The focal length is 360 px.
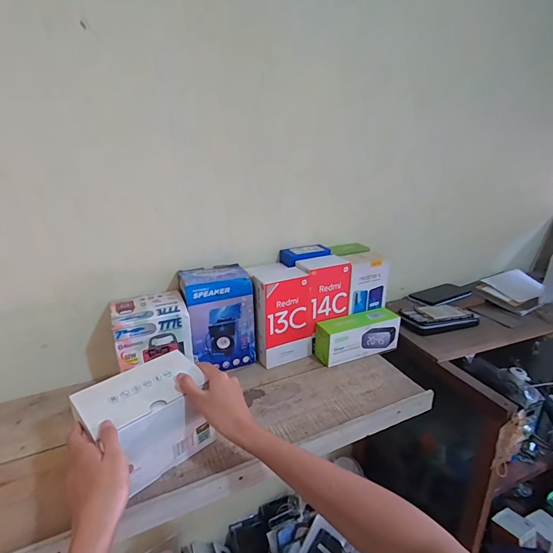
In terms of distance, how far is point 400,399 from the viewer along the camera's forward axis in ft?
1.896

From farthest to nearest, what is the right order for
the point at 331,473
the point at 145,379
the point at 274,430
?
the point at 274,430
the point at 145,379
the point at 331,473

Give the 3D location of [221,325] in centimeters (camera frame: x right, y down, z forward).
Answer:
(-9.7, 8.8, 63.0)

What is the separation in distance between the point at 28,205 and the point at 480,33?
1198 mm

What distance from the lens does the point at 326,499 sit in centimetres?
35.5

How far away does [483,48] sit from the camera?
1.034m

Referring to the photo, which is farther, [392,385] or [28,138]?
[392,385]

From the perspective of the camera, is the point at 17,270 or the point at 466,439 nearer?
the point at 17,270

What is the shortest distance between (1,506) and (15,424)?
0.498 ft

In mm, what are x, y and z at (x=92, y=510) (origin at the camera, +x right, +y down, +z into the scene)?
(-159, 203, 308)

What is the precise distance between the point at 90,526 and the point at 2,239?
0.435 m

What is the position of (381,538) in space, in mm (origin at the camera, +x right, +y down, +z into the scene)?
(96, 239, 324)

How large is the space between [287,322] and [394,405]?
0.225m

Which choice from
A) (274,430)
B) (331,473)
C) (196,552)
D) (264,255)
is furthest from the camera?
(196,552)

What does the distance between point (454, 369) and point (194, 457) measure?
47.6 cm

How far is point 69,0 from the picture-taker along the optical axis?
48.0 cm

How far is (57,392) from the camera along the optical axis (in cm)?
61.9

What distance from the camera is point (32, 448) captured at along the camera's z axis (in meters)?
0.498

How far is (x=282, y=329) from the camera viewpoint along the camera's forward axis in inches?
25.75

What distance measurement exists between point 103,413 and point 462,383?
0.575 m

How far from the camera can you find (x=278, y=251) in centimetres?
71.9

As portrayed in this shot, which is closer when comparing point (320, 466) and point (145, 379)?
point (320, 466)

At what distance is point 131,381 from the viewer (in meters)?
0.457
